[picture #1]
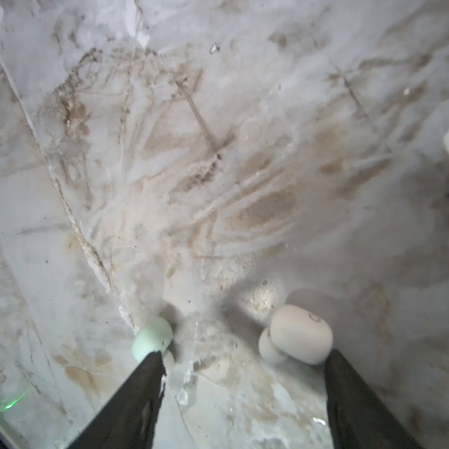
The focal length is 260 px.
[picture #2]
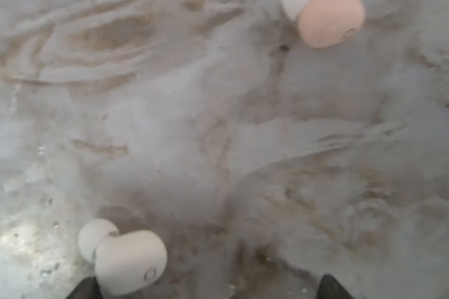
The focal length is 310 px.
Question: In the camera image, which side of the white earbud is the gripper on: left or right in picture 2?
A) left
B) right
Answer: B) right

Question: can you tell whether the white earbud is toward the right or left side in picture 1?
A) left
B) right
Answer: B) right

